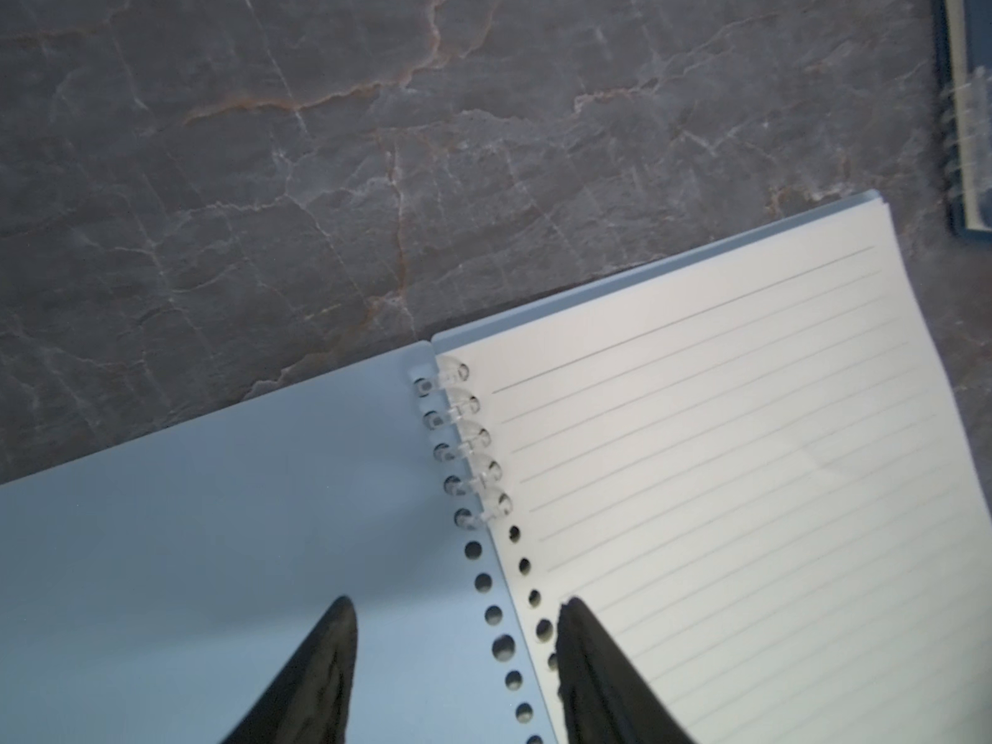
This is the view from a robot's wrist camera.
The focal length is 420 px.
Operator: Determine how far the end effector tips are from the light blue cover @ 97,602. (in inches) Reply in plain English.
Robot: The straight-line distance between the gripper tips and the light blue cover @ 97,602 is 3.9 inches.
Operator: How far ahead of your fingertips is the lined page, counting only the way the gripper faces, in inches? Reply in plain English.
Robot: For the fingertips to be even with the lined page, the arm must advance 2.0 inches.
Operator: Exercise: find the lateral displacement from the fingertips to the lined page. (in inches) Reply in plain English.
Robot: With respect to the gripper tips, the lateral displacement of the lined page is 3.8 inches to the right.
